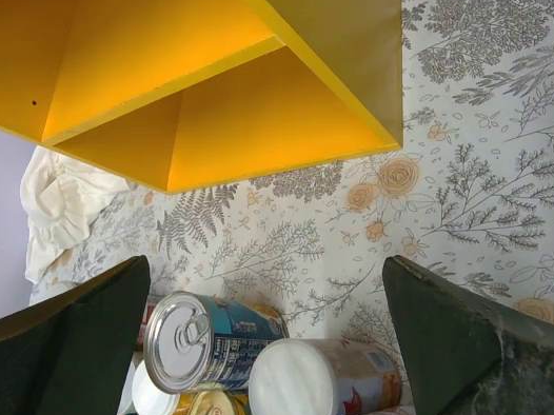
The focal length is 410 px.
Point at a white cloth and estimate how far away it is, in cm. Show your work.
Pixel: (65, 193)
Edges: (22, 181), (87, 238)
Span in pixels = √((87 - 22)² + (238 - 181)²) = 86 px
True span ≈ 14.5 cm
Depth = focal length × true span / span in pixels = 410 × 14.5 / 86 = 69.1 cm
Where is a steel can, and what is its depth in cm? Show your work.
Pixel: (203, 341)
Edges: (206, 389), (222, 300)
Span in pixels = √((222 - 206)² + (389 - 300)²) = 90 px
True span ≈ 7.4 cm
Depth = focal length × true span / span in pixels = 410 × 7.4 / 90 = 33.7 cm
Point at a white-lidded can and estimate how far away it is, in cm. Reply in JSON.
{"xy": [309, 383], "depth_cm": 25.6}
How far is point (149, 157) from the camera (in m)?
0.563
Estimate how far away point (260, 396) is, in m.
0.274
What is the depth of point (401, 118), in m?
0.399
